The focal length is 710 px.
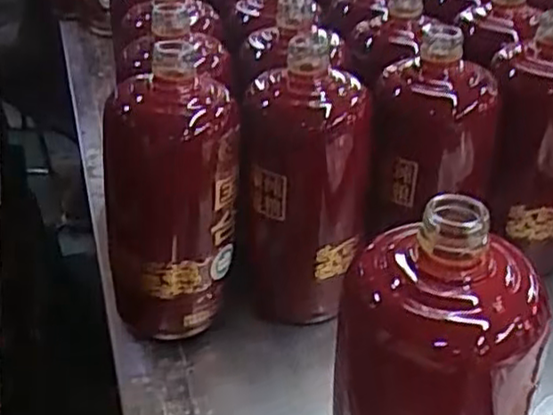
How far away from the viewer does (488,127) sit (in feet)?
1.55

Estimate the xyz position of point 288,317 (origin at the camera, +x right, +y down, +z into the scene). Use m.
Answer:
(0.009, 0.078, 0.505)

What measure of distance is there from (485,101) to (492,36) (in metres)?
0.16

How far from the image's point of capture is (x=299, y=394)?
44.3cm

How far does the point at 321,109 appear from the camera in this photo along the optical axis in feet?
1.44

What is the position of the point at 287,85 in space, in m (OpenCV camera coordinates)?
(0.007, -0.076, 0.441)

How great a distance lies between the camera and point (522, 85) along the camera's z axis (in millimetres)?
495

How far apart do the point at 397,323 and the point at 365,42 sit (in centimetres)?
32.1

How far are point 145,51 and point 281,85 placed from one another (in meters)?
0.11

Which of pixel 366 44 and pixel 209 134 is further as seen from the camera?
pixel 366 44

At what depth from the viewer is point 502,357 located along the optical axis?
269 mm

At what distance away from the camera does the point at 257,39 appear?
1.722 ft

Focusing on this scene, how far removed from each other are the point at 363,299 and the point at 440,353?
40mm

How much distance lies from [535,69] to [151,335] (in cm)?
31.7

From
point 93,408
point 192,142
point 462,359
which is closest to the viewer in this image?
point 462,359

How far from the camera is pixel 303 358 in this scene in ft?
1.55

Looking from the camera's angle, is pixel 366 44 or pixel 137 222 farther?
pixel 366 44

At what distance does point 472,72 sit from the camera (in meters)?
0.46

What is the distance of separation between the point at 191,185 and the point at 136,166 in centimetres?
4.6

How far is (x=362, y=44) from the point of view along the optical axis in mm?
556

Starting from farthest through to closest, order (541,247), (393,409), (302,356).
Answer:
(541,247)
(302,356)
(393,409)

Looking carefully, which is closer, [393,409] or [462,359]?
[462,359]

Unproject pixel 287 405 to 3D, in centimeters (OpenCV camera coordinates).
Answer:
(0.7, 12.2, 43.9)
